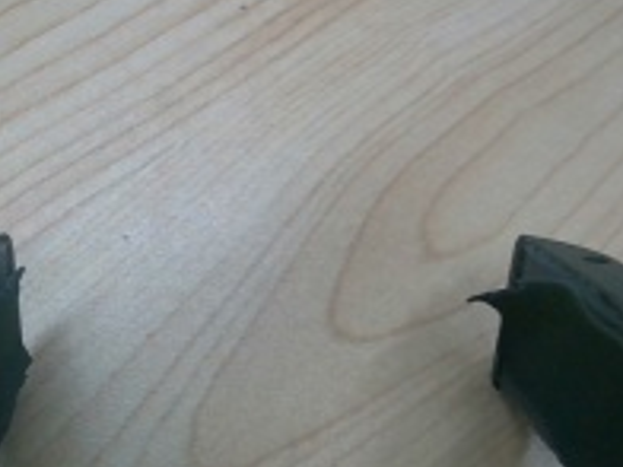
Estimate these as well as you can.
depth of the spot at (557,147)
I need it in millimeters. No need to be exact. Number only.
132
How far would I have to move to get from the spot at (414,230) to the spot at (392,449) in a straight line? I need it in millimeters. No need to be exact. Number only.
37
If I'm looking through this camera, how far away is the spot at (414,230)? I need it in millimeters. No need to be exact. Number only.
120
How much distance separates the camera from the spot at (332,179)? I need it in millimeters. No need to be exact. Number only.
123
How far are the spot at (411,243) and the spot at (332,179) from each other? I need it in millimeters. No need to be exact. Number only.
18
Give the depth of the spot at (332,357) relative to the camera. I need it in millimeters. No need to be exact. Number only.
106
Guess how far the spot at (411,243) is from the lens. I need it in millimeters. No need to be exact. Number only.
118
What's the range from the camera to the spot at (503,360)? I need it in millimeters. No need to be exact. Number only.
107
